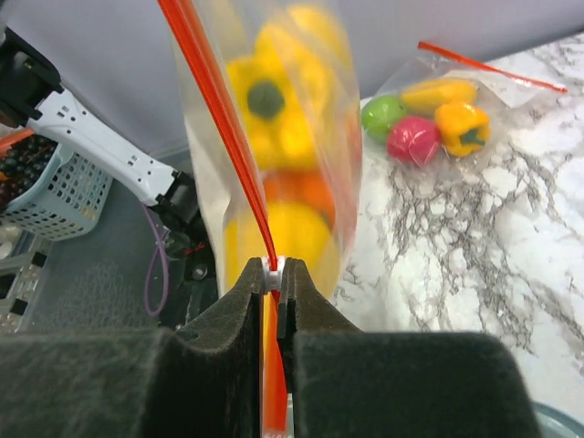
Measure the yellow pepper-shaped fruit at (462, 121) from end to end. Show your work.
Actual span ≈ 8.1 cm
Opposite edges: (455, 101), (473, 151)
Apparent span = √((473 − 455)² + (151 − 101)²) = 53 px
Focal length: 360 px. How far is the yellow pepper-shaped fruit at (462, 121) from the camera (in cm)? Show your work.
Depth = focal length × actual span / apparent span = 360 × 8.1 / 53 = 55.0 cm
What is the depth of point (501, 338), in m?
0.42
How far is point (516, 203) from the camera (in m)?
0.50
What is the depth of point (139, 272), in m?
0.70
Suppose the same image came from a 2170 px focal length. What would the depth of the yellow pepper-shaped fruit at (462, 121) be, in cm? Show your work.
Depth = focal length × actual span / apparent span = 2170 × 8.1 / 53 = 331.6 cm
